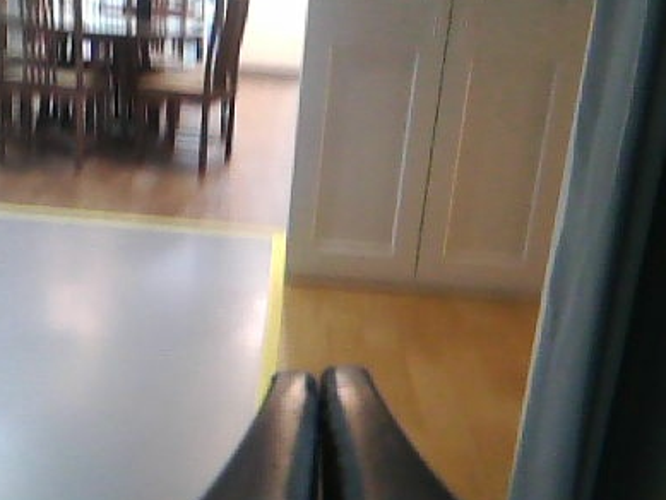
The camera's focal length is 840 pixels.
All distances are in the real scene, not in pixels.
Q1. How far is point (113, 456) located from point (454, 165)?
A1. 1.38 m

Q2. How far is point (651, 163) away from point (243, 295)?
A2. 1.90 m

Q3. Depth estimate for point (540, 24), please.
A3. 2.52 m

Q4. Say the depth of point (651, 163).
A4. 1.04 m

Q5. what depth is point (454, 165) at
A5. 2.69 m

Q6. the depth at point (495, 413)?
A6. 2.14 m

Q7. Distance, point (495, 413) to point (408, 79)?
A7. 1.05 m

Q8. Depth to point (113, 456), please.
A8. 1.96 m

